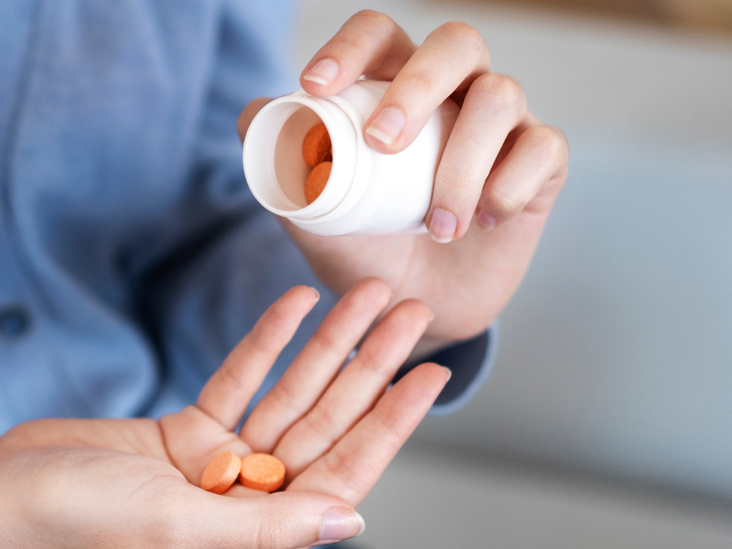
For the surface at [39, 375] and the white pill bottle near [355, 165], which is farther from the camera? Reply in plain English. The surface at [39, 375] is the more distant one.
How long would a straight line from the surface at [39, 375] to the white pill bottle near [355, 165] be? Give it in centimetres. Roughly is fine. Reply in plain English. They're about 23 cm apart.
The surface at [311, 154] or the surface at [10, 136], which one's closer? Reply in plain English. The closer one is the surface at [311, 154].
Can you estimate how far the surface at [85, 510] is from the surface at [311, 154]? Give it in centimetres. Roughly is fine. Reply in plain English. 15 cm
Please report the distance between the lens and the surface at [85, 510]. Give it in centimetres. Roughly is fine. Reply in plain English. It's about 63 cm away.
